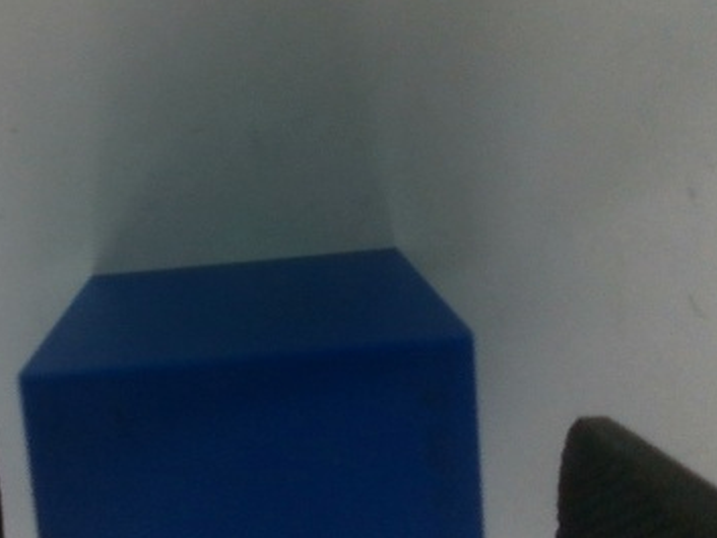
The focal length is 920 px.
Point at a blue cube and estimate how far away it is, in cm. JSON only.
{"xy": [252, 445], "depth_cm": 10.4}
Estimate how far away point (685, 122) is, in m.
0.148
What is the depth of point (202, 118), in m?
0.146
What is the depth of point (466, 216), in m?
0.150
